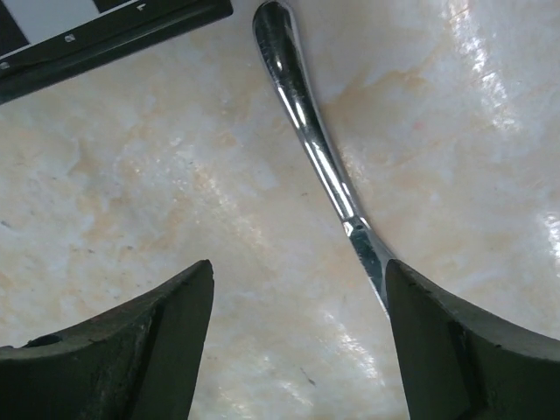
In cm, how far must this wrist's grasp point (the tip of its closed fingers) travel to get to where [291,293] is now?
9.7

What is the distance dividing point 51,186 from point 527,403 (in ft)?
0.82

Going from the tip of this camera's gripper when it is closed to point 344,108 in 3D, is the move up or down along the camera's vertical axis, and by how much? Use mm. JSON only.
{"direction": "up", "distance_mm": 68}

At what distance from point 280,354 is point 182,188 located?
0.14m

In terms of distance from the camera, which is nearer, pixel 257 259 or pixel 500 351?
pixel 500 351

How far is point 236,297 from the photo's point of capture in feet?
0.82

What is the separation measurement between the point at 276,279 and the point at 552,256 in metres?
0.16

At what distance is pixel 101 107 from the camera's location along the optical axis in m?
0.20

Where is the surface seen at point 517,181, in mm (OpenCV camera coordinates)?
(114, -14, 173)

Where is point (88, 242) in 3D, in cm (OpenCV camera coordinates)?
(-12.1, 2.1, 25.0)

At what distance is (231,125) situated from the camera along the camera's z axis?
0.616 feet

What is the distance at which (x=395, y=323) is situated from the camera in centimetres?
13.0

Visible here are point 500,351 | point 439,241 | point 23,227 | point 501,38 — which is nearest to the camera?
point 500,351

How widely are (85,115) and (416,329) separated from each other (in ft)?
0.61

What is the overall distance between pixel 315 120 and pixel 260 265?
9.9 centimetres

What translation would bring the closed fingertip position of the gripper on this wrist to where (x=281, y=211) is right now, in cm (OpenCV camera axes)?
(-0.7, -2.1, 6.0)

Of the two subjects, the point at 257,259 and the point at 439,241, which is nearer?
the point at 439,241

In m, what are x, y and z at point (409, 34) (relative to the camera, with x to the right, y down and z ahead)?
(0.053, -0.072, 0.150)

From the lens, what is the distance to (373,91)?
16.5cm

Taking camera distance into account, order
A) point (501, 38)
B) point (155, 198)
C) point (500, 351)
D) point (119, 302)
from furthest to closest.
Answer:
point (119, 302), point (155, 198), point (501, 38), point (500, 351)

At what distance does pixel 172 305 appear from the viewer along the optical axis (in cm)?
10.2

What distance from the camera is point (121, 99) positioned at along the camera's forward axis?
19.2 centimetres

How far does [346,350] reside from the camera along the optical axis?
26.0cm

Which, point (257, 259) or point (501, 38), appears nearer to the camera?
point (501, 38)

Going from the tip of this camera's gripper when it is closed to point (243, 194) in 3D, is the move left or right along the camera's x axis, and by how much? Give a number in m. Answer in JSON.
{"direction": "left", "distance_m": 0.027}

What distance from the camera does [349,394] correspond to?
0.29 meters

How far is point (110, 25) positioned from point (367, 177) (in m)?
0.13
